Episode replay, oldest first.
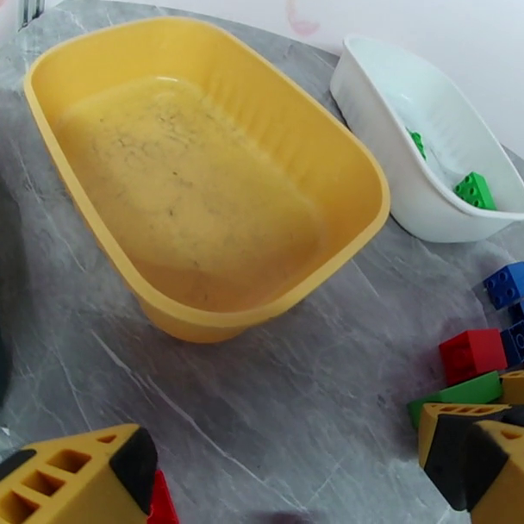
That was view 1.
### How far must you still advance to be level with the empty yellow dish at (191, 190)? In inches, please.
6.6

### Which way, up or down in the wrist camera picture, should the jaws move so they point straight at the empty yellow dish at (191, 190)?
up

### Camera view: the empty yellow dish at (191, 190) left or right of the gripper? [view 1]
left

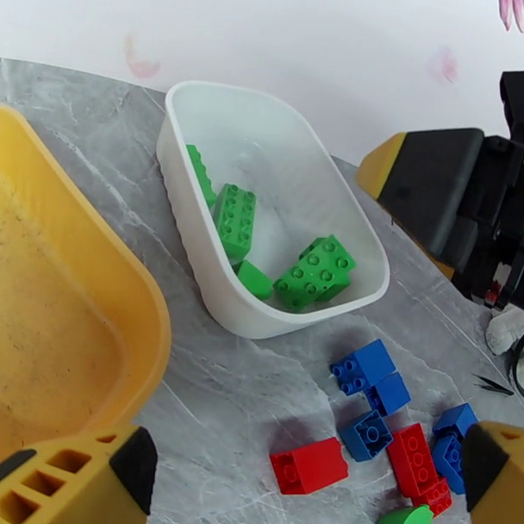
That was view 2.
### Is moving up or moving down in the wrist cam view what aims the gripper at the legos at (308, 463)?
down

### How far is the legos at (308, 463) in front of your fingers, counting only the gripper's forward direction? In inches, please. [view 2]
2.8

